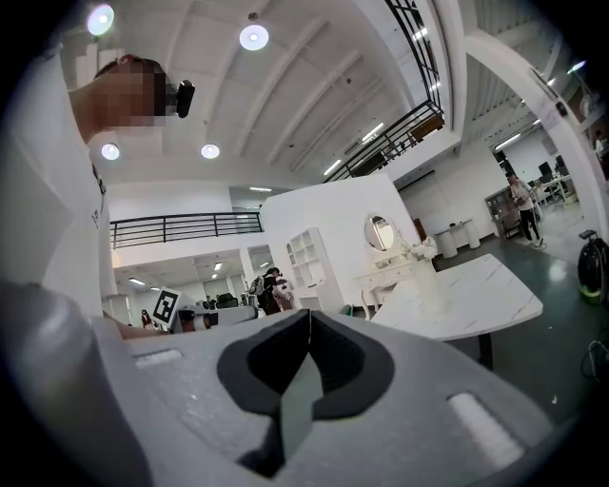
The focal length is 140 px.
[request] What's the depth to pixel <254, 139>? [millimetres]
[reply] 4832 millimetres
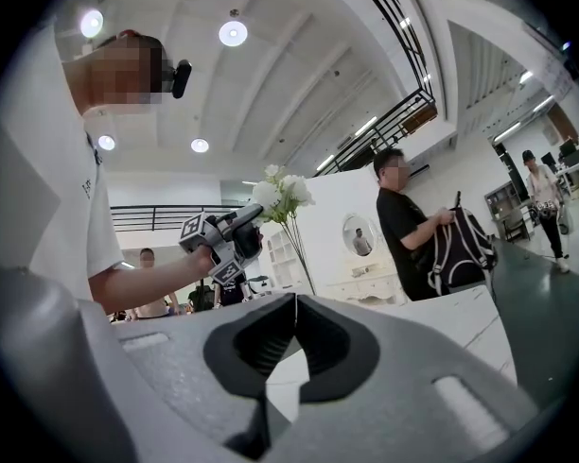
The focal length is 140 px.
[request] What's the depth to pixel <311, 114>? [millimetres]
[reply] 4596 millimetres
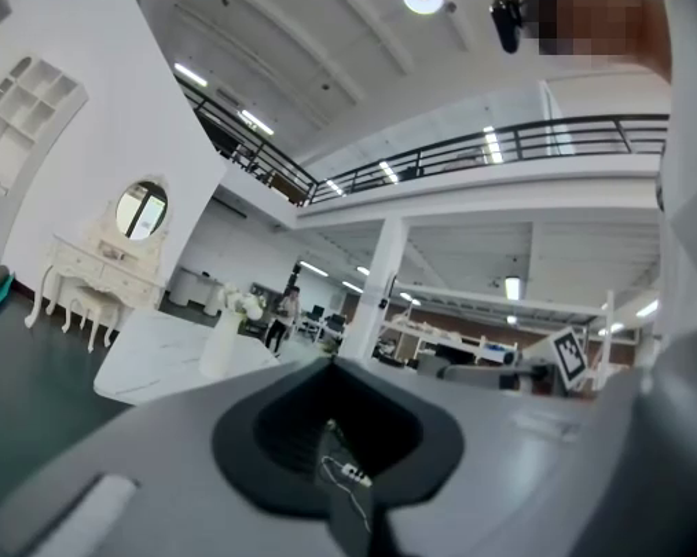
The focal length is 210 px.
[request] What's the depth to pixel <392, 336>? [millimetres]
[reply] 7146 millimetres
